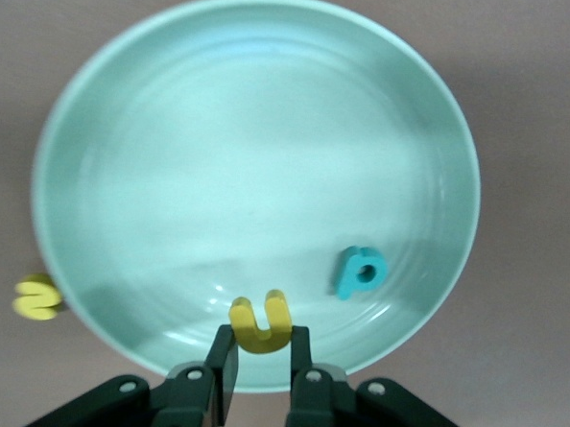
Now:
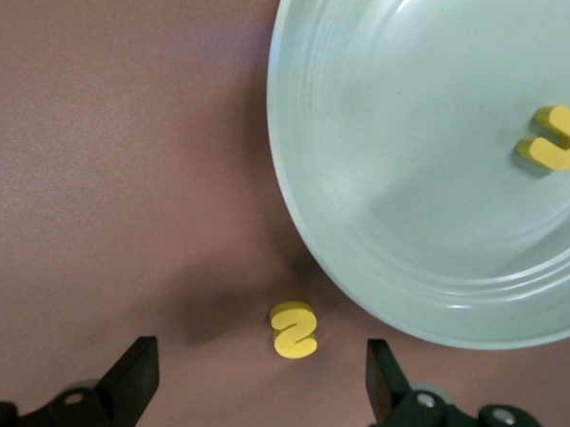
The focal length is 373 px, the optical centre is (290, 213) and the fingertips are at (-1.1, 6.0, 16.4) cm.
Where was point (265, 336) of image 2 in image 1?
[8, 295]
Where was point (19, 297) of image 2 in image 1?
out of view
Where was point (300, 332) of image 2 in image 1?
[41, 302]
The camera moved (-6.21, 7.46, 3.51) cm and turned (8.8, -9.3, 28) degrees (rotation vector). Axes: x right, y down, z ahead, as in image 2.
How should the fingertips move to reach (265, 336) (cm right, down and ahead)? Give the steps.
Match in image 1: (8, 295)
Lens distortion: small
Corrected for the turn = (8, 295) rotated by (-8.8, 9.3, -28) degrees = (156, 454)
Disparity in y = 454 - 336 = 118 px
Pixels from centre = 454 - 213 = 241 px
Depth = (focal length * move down - pixels from centre * move ahead) / disparity = (373 * 7.46 - 241 * 3.51) / 118 = (2782.58 - 845.91) / 118 = 1936.67 / 118 = 16.4 cm
Right of the camera = (x - centre x) * depth / focal length = (265 - 290) * 16.4 / 373 = -1.1 cm
Down from the camera = (y - centre y) * depth / focal length = (336 - 213) * 16.4 / 373 = 5.4 cm
From the fingertips = (right, down, depth) - fingertips = (-1.1, 5.4, 16.4) - (-1.1, 6.0, 16.4) = (0.0, -0.6, 0.0) cm
Between the fingers? yes
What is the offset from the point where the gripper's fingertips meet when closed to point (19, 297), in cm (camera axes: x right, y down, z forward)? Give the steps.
Match in image 1: out of view, so can't triangulate
Depth ≈ 15.5 cm
Right of the camera ≈ -11.4 cm
Down from the camera ≈ 3.6 cm
From the fingertips = (right, down, depth) - fingertips = (-11.4, 3.6, 15.5) - (-1.1, 6.0, 16.4) = (-10.3, -2.4, -0.9) cm
Between the fingers? no
